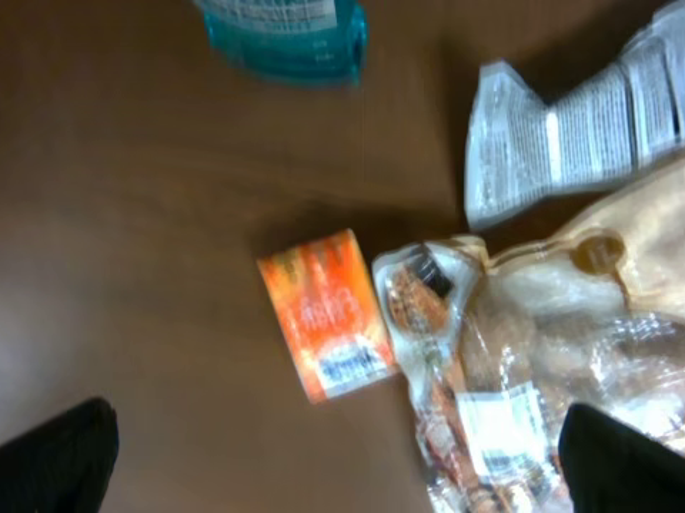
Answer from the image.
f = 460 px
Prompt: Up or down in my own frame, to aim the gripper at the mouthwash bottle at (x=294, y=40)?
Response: up

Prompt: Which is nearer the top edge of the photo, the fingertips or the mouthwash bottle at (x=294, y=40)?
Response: the mouthwash bottle at (x=294, y=40)

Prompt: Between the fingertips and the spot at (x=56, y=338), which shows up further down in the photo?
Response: the fingertips

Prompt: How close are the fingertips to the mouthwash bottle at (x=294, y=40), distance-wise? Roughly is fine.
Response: 17 cm

